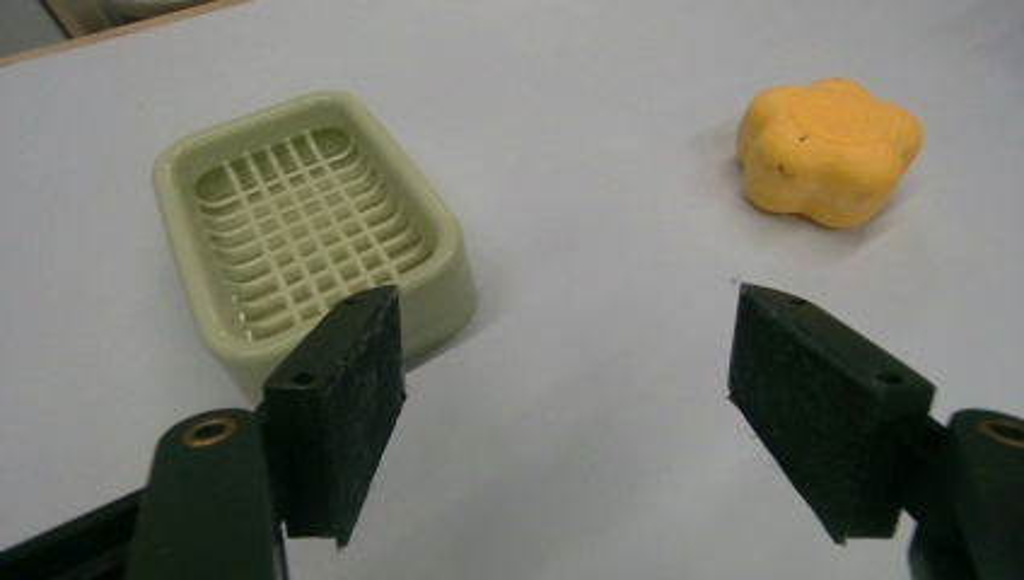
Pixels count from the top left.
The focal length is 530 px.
How wide do my fingers need to spread to hold the yellow flower-shaped soap?
A) 29mm B) 60mm C) 42mm D) 87mm
-> B
what depth is the yellow flower-shaped soap at
A) 96mm B) 189mm C) 49mm
-> B
